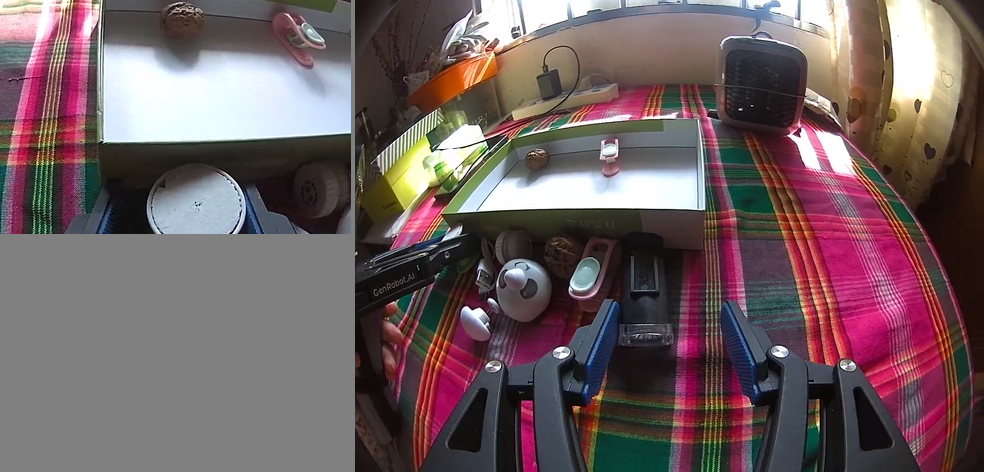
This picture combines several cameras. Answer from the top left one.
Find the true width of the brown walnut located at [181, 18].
2.9 centimeters
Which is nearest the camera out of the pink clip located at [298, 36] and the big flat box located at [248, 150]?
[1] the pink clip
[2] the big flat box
[2] the big flat box
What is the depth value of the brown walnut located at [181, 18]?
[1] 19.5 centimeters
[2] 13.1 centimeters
[1] 19.5 centimeters
